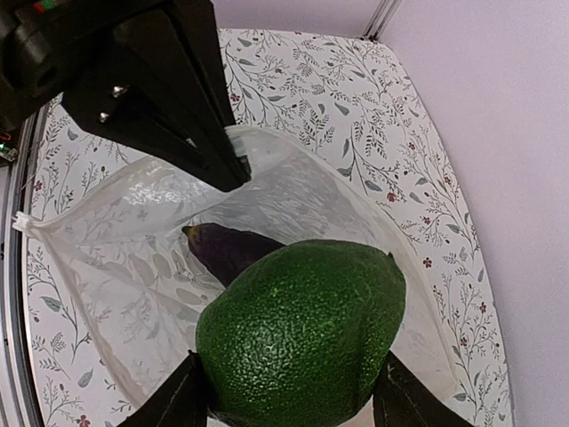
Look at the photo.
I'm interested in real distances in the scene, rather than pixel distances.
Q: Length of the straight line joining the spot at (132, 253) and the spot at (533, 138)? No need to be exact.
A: 589 mm.
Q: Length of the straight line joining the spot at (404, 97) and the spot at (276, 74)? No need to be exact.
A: 266 mm.
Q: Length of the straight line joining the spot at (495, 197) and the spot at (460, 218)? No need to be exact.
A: 76 mm.
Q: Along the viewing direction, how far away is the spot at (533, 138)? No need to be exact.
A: 351 mm.
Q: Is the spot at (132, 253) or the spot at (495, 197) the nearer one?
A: The spot at (132, 253).
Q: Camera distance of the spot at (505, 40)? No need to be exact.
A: 352 mm.
